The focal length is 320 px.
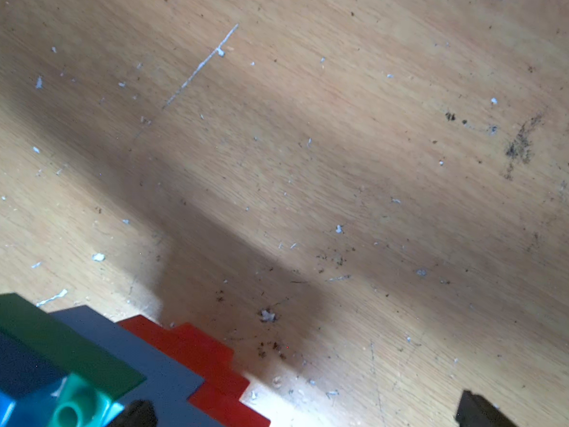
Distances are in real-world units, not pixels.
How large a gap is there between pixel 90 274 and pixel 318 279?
0.422 feet

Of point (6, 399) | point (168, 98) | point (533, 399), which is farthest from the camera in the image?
point (168, 98)

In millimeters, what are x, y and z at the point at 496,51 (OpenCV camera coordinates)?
(109, -77, 165)

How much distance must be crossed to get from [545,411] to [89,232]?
251 millimetres

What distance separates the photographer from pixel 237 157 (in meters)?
0.179

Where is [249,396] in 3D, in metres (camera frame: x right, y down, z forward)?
(-0.018, 0.089, 0.164)

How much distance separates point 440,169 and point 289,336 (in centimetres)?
11.1

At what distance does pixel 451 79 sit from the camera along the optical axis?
0.546 feet

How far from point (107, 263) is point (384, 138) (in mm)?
165

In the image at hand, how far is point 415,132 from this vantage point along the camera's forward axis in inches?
6.54

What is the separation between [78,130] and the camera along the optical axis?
0.196 m

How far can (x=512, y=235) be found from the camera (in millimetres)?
154

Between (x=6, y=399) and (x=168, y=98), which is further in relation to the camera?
(x=168, y=98)

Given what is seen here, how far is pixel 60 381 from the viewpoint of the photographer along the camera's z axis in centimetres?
9.0

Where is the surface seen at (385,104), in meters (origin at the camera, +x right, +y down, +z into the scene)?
(0.053, -0.053, 0.170)

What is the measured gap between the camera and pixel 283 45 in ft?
0.597

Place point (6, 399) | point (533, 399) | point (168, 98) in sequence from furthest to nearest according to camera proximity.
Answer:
point (168, 98) → point (533, 399) → point (6, 399)

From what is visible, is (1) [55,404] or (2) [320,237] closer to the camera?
(1) [55,404]

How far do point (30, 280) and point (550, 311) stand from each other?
278 mm

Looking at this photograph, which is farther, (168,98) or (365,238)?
(168,98)

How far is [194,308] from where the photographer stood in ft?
0.570

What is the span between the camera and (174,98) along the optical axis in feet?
0.618

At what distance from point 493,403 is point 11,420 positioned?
0.185m
